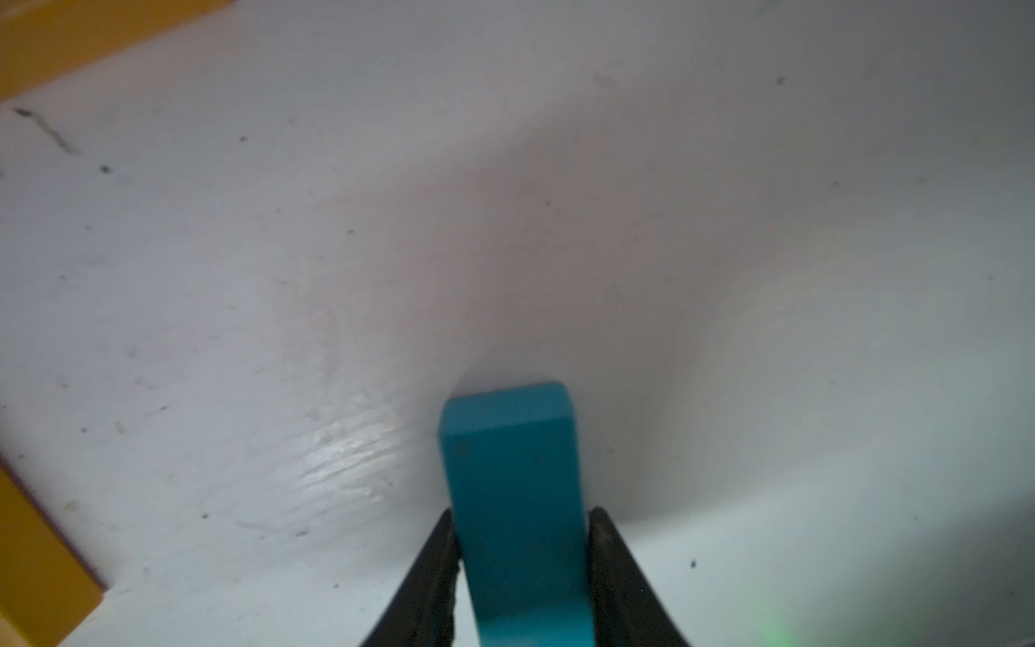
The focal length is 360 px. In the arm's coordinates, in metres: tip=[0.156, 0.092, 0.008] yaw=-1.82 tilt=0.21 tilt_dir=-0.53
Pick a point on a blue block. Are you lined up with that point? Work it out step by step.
Blue block: pixel (515, 476)
Going straight down, the gripper lands at: (518, 528)
Error right in the image ≈ -0.001 m
Error up in the image ≈ 0.024 m
Image right, in the arm's axes = (cos(yaw), sin(yaw)) = (cos(-1.82), sin(-1.82)) = (-0.247, -0.969)
Image up, in the arm's axes = (-sin(yaw), cos(yaw)) = (0.969, -0.247)
Move = error right · image right + error up · image up = -0.001 · (-0.247, -0.969) + 0.024 · (0.969, -0.247) = (0.024, -0.005) m
Goal = tip + move = (0.156, 0.092) + (0.024, -0.005) = (0.180, 0.087) m
Distance to move = √(0.024² + (-0.005)²) = 0.025 m
Lined up (within 0.02 m)? 0.025 ≥ 0.02, so no
